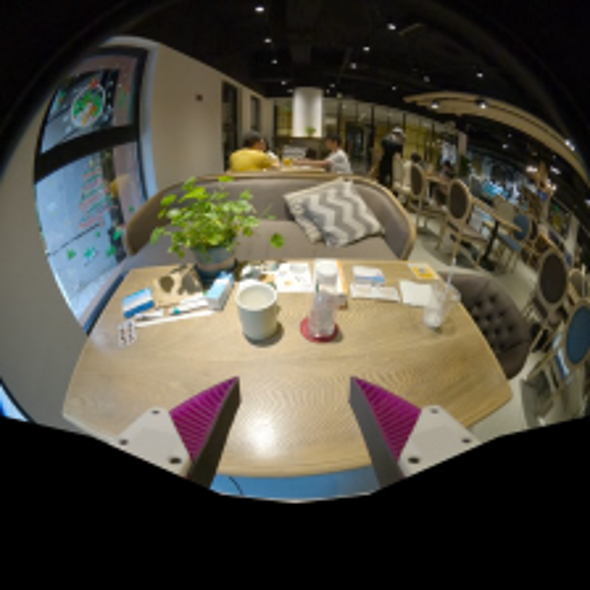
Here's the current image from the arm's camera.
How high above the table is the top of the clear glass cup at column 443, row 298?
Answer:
Around 0.105 m
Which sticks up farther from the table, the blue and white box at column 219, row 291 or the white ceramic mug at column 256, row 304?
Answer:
The white ceramic mug
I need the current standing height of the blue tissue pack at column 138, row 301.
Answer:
Around 0.030 m
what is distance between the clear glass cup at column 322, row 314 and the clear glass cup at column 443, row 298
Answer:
Around 0.305 m
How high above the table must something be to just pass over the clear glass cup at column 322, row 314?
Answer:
Around 0.116 m
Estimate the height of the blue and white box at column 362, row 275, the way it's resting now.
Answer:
Around 0.021 m
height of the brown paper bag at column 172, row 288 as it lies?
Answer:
Around 0.043 m
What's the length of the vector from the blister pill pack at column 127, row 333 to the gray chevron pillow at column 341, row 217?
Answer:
Around 1.217 m
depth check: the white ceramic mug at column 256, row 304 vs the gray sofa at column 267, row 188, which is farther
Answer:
The gray sofa
